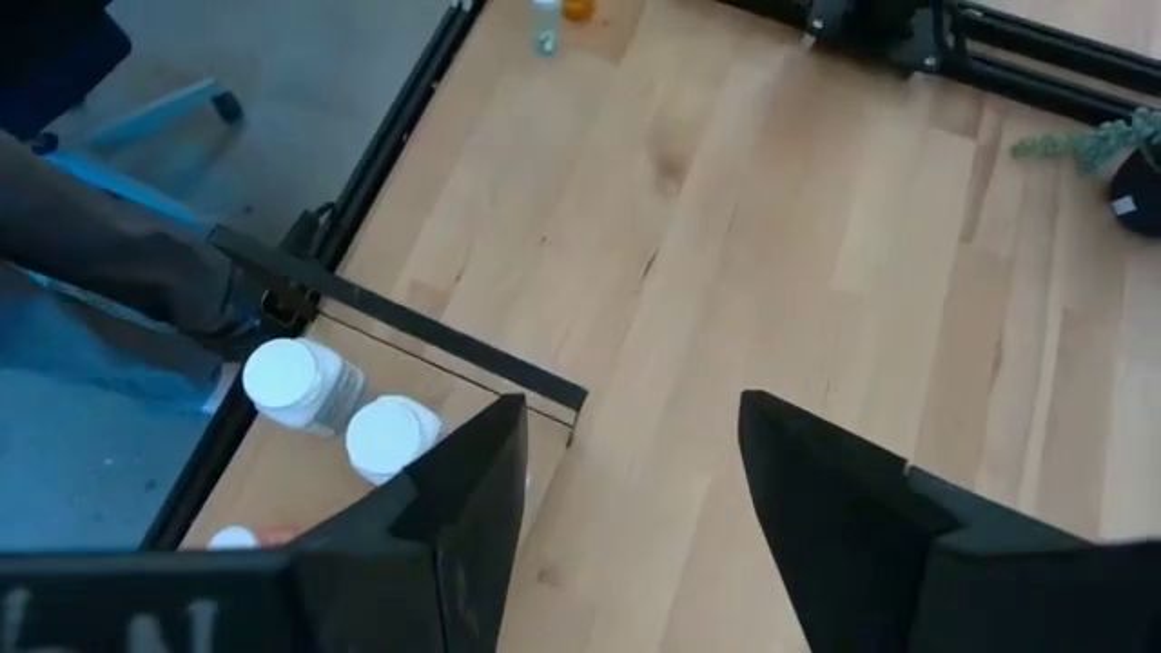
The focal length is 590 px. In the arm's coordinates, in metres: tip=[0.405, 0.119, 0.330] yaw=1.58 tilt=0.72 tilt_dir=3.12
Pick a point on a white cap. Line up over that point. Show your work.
White cap: at (280, 372)
Spot straight below the gripper: (582, 515)
Offset right in the picture ~ -0.168 m
Offset up in the picture ~ 0.066 m
Picture right, in the arm's axes = (cos(yaw), sin(yaw)) = (cos(1.58), sin(1.58)) = (-0.009, 1.000)
Picture up, in the arm's axes = (-sin(yaw), cos(yaw)) = (-1.000, -0.009)
Move = offset right * picture right + offset up * picture up = -0.168 * (-0.009, 1.000) + 0.066 * (-1.000, -0.009) = (-0.064, -0.169) m
New position = tip + move = (0.405, 0.119) + (-0.064, -0.169) = (0.341, -0.050) m
Length of the move = sqrt((-0.064)**2 + (-0.169)**2) = 0.181 m
Lined up to begin with (within 0.02 m)? 0.181 >= 0.02, so no
